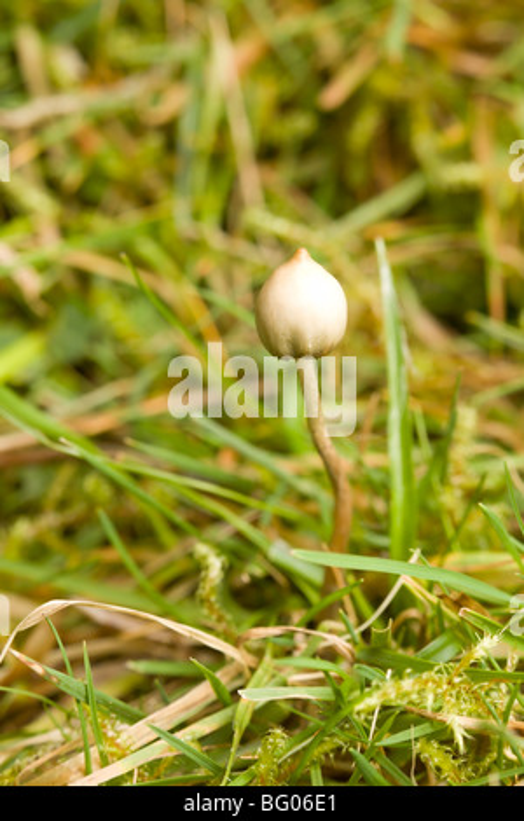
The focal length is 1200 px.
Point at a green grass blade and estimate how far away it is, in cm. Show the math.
Position in the image: (397, 421)
Edge pixels: (379, 240), (404, 558)
Apparent span = sqrt((404 - 379)^2 + (558 - 240)^2) = 319 px
Physical span: about 4.2 cm
Distance from the camera = focal length * physical span / apparent span = 1200 * 4.2 / 319 = 15.8 cm
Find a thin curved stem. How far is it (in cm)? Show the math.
Position in the image: (329, 463)
Edge pixels: (308, 357), (351, 614)
Apparent span = sqrt((351 - 308)^2 + (614 - 357)^2) = 261 px
Physical span: about 3.2 cm
Distance from the camera = focal length * physical span / apparent span = 1200 * 3.2 / 261 = 14.7 cm
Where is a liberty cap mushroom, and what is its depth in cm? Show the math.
Position in the image: (311, 336)
Edge pixels: (294, 255), (353, 619)
Apparent span = sqrt((353 - 294)^2 + (619 - 255)^2) = 369 px
Physical span: about 4.0 cm
Distance from the camera = focal length * physical span / apparent span = 1200 * 4.0 / 369 = 13.0 cm
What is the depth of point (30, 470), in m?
0.202
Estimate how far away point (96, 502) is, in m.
0.193
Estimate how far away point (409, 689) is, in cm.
13.7
